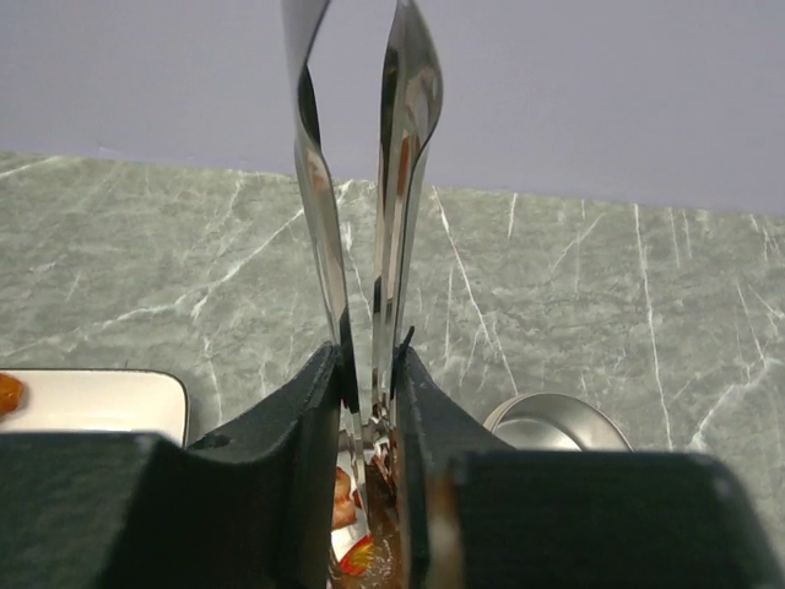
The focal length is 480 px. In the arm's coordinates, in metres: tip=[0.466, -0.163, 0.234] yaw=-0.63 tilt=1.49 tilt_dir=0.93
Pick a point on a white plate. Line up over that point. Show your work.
White plate: at (64, 399)
Where the gripper would land: (316, 501)
Gap right in the image ≈ -0.169 m
Gap up in the image ≈ 0.046 m
Image right, in the arm's axes = (cos(yaw), sin(yaw)) = (cos(-0.63), sin(-0.63)) = (0.808, -0.589)
Image up, in the arm's axes = (-sin(yaw), cos(yaw)) = (0.589, 0.808)
Move = gap right × image right + gap up × image up = -0.169 × (0.808, -0.589) + 0.046 × (0.589, 0.808) = (-0.109, 0.137) m
Goal = tip + move = (0.466, -0.163) + (-0.109, 0.137) = (0.357, -0.026) m
Distance to move = √((-0.109)² + 0.137²) = 0.175 m
Already lined up (within 0.02 m)? 0.175 ≥ 0.02, so no
